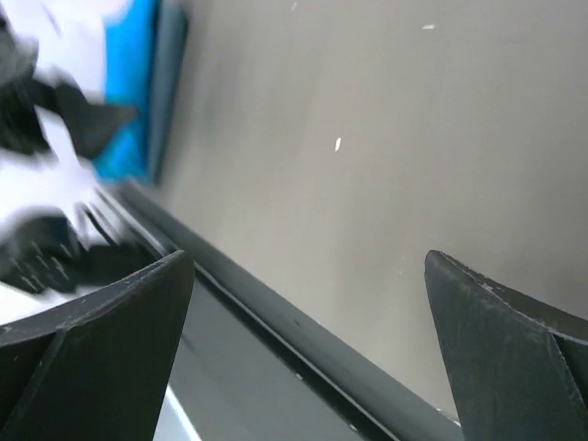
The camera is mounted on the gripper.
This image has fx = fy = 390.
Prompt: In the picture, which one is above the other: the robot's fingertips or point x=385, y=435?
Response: The robot's fingertips appear above point x=385, y=435 in the picture.

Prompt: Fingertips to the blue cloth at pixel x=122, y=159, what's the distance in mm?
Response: I'd put it at 430 mm.

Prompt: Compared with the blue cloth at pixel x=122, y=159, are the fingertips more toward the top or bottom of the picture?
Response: The fingertips are nearer the bottom of the picture than the blue cloth at pixel x=122, y=159.

